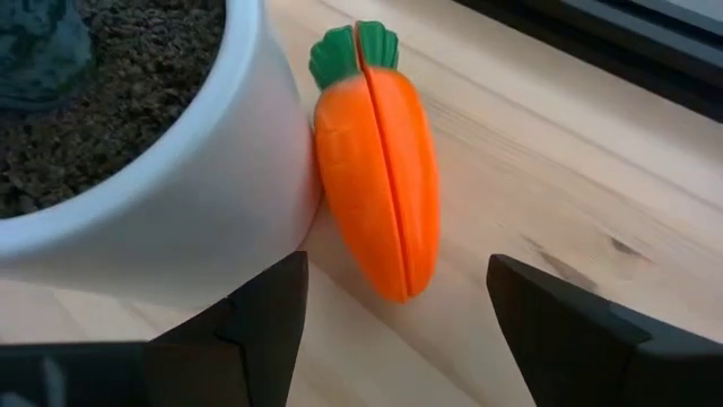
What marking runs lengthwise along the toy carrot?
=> A straight seam runs down it, splitting it into two halves.
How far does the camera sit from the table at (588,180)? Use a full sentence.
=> In camera coordinates, the table at (588,180) has a depth of 14 cm.
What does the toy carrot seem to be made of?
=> It seems to be made of plastic.
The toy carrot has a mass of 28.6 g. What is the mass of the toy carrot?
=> The toy carrot has a mass of 28.6 g.
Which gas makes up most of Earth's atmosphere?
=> Nitrogen makes up most of Earth's atmosphere.
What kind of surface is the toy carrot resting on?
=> A light wooden surface
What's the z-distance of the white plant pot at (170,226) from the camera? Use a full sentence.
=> In this image, the depth of the white plant pot at (170,226) is roughly 7 cm.
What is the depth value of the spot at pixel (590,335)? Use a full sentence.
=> The depth of the spot at pixel (590,335) is 7 cm.
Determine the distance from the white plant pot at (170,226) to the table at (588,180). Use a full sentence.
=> From the white plant pot at (170,226) to the table at (588,180) it is 14 cm.
